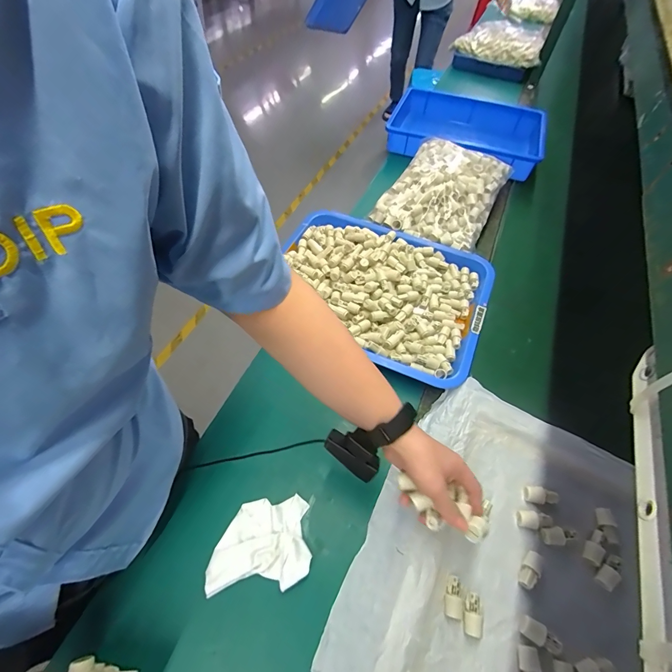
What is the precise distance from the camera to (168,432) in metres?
0.436

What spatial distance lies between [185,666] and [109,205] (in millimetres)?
517

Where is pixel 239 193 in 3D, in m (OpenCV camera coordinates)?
(-0.069, -0.102, 0.249)

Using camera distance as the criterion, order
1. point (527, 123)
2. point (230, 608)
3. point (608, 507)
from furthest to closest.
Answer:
point (527, 123) → point (608, 507) → point (230, 608)

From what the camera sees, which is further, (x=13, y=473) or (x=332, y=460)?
(x=332, y=460)

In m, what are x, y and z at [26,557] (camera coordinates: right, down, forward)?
(-0.221, 0.158, 0.248)

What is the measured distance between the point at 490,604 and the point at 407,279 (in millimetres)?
527

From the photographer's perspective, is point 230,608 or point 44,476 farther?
point 230,608

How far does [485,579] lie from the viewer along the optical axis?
1.502 feet

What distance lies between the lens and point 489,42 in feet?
4.548

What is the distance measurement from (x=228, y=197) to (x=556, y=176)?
3.685ft

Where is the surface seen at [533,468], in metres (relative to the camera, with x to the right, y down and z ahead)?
(0.307, 0.207, 0.540)

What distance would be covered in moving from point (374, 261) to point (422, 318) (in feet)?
0.522

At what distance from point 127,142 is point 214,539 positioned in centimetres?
49.3

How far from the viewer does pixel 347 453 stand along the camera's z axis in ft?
1.354

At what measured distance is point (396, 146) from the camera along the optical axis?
1.034m

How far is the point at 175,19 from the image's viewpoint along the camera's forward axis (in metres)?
0.170

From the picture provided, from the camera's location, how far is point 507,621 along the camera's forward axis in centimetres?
43.7

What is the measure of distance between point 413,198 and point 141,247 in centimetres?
73.4

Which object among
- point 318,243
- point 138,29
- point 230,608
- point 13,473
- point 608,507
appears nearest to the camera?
point 138,29

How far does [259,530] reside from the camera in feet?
1.561

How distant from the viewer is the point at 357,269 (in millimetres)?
704
